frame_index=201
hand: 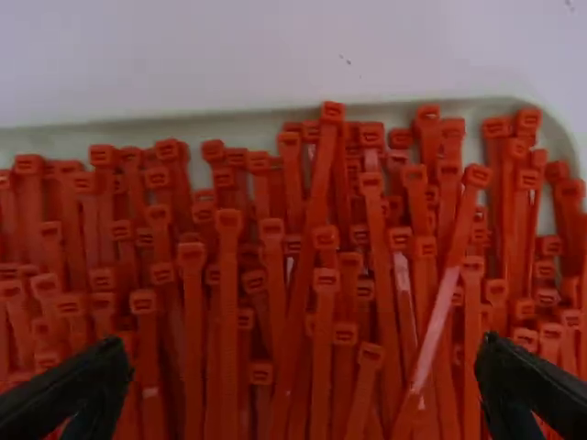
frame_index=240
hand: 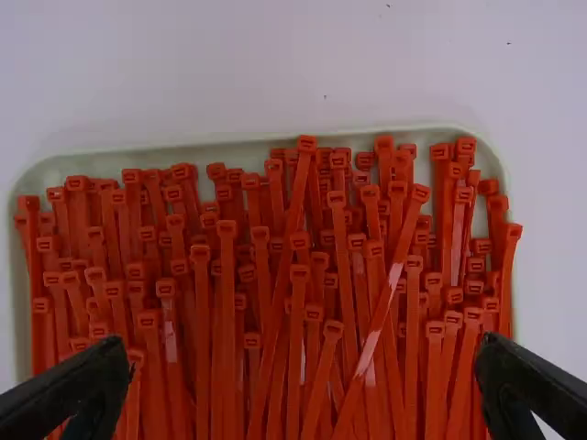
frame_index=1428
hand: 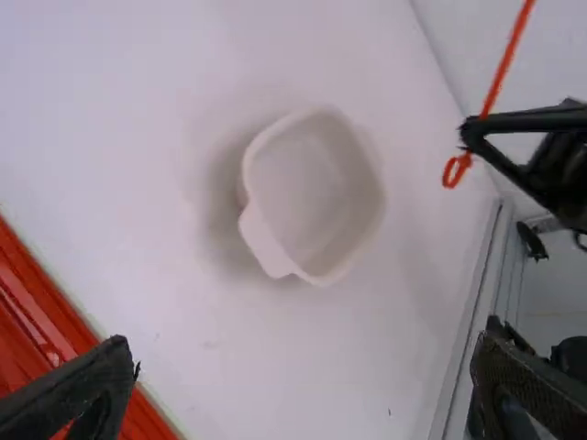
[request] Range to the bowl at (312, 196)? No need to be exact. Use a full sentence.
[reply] The distance between the lens and the bowl at (312, 196) is 38cm.
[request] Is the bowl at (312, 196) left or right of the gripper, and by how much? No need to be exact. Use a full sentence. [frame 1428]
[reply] With respect to the gripper tips, the lateral displacement of the bowl at (312, 196) is 1cm to the right.
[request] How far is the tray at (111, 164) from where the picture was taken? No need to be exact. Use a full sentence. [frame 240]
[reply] The tray at (111, 164) has a depth from the camera of 19cm.
